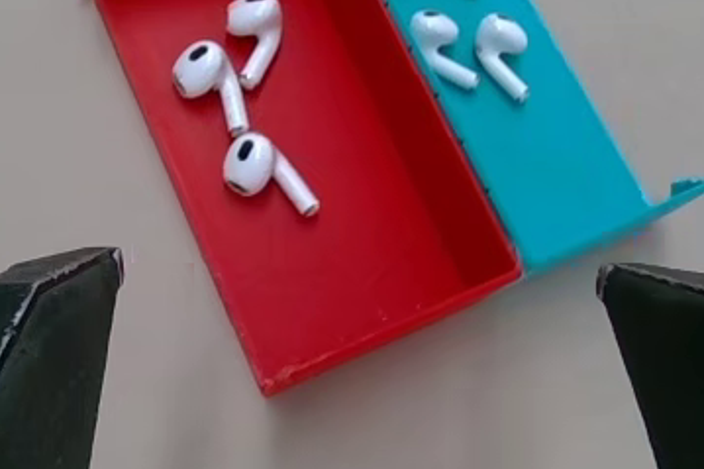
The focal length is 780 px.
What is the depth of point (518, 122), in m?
0.258
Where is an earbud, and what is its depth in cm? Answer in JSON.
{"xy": [204, 69], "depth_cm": 22.7}
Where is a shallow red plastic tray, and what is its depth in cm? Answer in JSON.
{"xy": [404, 246], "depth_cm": 23.2}
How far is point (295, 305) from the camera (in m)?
0.219
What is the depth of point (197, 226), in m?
0.222
